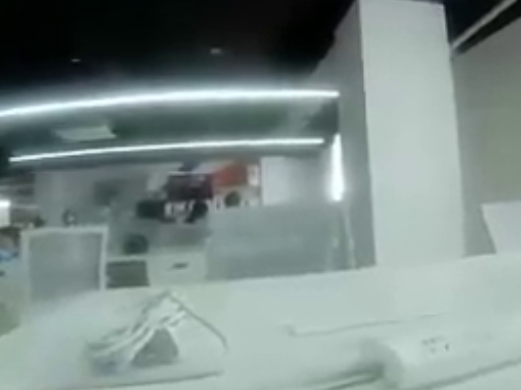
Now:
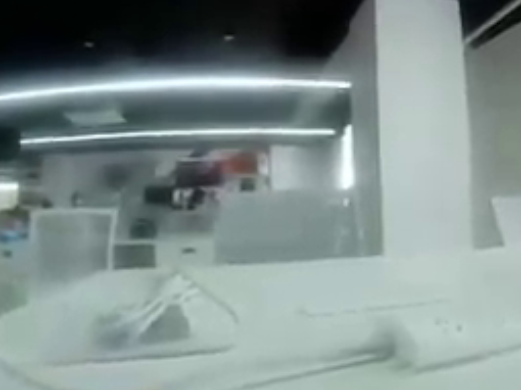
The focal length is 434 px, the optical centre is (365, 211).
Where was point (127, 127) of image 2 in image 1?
[117, 142]
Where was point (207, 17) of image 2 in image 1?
[193, 30]
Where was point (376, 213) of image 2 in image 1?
[367, 223]
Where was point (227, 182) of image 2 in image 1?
[216, 196]
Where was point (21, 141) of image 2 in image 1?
[11, 159]
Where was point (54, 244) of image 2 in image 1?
[45, 263]
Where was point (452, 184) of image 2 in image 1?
[443, 191]
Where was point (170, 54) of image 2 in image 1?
[157, 68]
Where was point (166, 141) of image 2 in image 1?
[156, 155]
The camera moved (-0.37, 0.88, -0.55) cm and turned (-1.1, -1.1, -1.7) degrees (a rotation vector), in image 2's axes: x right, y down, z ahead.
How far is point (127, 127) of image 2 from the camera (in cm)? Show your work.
Match in image 1: (117, 142)
Lens distortion: too large to triangulate
Depth ≈ 428.5 cm
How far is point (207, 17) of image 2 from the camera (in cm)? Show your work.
Match in image 1: (193, 30)
Lens distortion: too large to triangulate
Depth ≈ 325.9 cm
